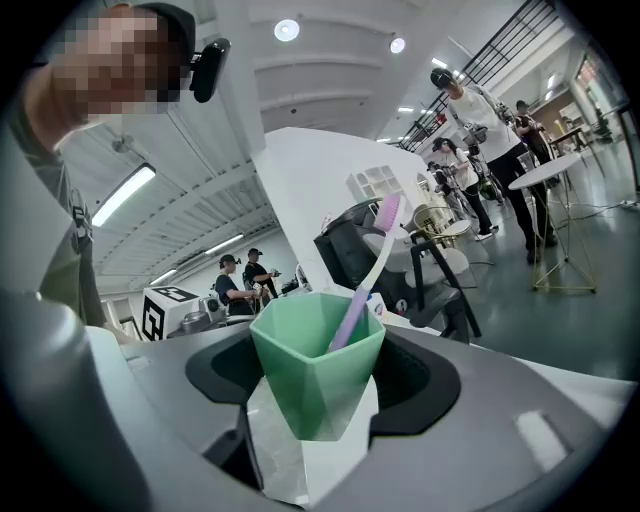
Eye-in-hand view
- If I'm looking through this camera, how far away is the lilac-and-white toothbrush at (367, 283)? Use m. Roughly is fine. Tell me briefly.
- About 0.1 m.
- Given the surface at (329, 184) and the mint-green faceted plastic cup at (318, 371), return the one farther from the camera. Tell me briefly.
- The surface at (329, 184) is more distant.
- The surface at (261, 236) and the surface at (221, 203): which one is nearer to the camera? Tell me briefly.
- That would be the surface at (221, 203).
- Is the surface at (209, 230) more than 7 m from where the picture was taken?
- Nope.
- Could you estimate how far the surface at (393, 153) is from the camera? Use m. Roughly is fine. Tell me briefly.
- 3.2 m.
- What's the camera depth reading for the surface at (191, 235)? Use m. Roughly is fine. Tell me briefly.
- 3.0 m from the camera.
- Find out if the surface at (355, 148) is farther than 1.9 m from the camera
- Yep.
